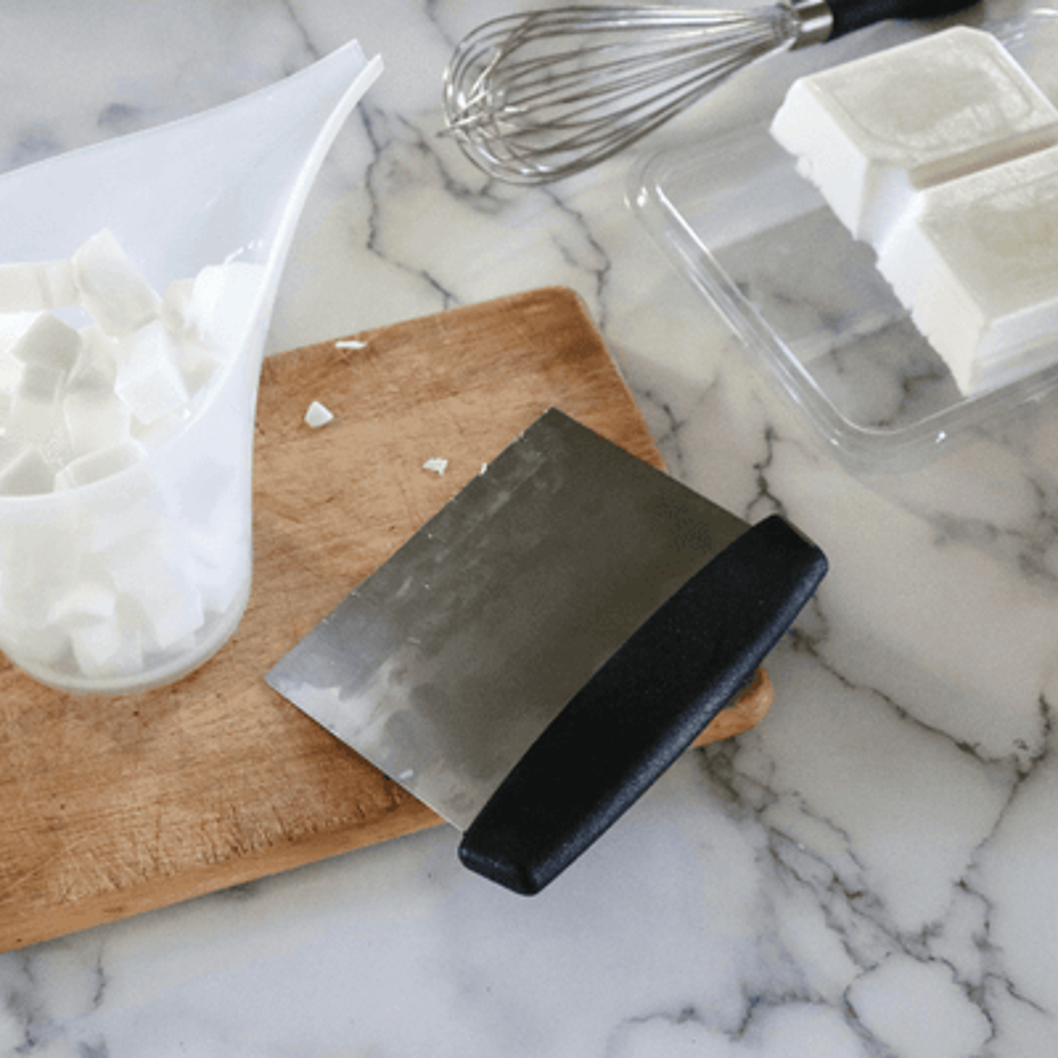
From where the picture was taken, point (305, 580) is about 65 centimetres away.
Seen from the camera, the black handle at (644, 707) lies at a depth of 57 centimetres.
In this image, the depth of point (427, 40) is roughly 83 centimetres.
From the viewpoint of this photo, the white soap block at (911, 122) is 72 centimetres away.
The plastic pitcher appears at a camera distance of 56 centimetres.
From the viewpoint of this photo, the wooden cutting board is 62 centimetres away.
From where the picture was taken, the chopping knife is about 63 centimetres away.
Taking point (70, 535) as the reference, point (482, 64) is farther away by 26 centimetres.
